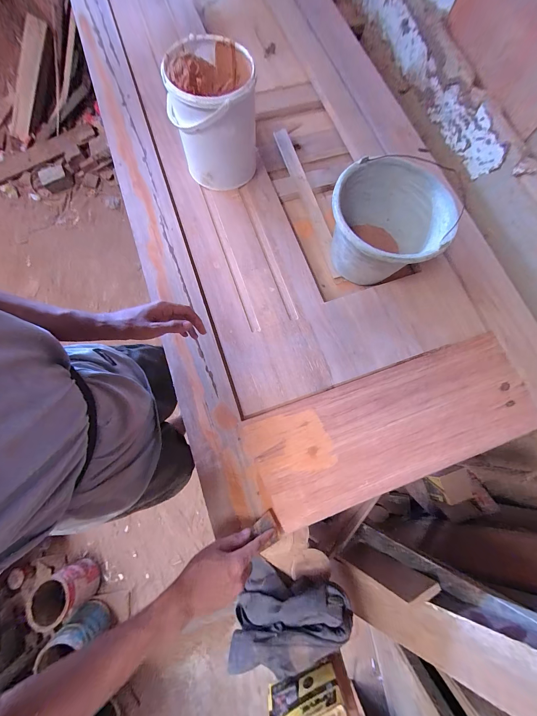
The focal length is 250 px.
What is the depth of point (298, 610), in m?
0.459
